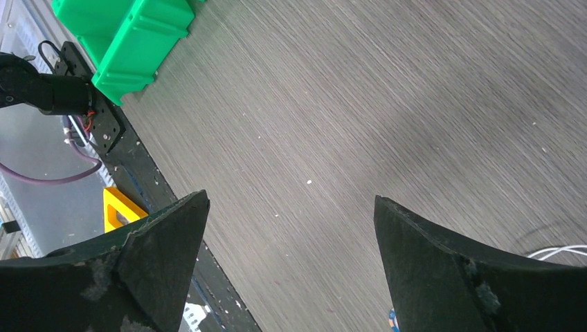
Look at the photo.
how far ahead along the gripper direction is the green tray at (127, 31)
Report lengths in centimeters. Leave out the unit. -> 24.1
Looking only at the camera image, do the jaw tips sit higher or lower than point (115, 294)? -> higher
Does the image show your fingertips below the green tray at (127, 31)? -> yes
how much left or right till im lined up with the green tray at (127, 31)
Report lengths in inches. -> left: 7.2
